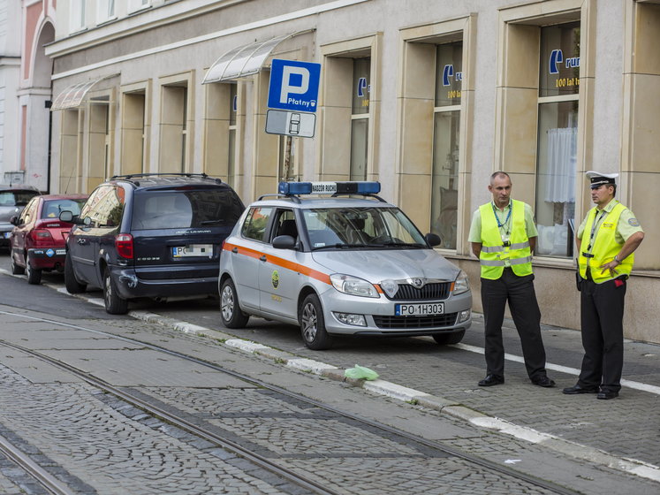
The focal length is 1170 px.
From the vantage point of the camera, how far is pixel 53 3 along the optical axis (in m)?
36.3

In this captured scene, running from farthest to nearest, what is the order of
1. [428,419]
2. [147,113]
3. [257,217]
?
[147,113]
[257,217]
[428,419]

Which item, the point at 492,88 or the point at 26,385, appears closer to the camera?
the point at 26,385

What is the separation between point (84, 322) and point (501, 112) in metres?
6.23

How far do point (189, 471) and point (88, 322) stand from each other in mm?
8202

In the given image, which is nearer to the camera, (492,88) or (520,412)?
(520,412)

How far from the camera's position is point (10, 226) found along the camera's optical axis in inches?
1024

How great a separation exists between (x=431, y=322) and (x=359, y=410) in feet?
10.3

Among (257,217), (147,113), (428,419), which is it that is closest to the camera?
(428,419)

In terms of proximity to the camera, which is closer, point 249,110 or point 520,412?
point 520,412

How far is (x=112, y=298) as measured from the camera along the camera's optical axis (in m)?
15.4

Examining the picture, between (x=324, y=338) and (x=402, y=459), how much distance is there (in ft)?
15.3

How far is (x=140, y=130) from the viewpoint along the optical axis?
3069cm

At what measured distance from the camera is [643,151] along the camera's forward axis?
540 inches

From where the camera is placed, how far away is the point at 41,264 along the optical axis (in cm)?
1952

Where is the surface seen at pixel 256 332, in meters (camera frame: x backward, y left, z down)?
(-13.57, 0.85, 0.99)

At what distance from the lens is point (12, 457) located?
22.5 ft

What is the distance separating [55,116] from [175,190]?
22759mm

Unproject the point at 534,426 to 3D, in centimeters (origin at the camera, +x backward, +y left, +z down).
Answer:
(-830, -144, 126)

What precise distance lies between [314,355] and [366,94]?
32.3ft

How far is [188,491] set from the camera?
6194 millimetres

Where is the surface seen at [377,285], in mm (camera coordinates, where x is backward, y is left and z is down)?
(-11507, -468, 377)

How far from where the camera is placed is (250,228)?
1370 centimetres
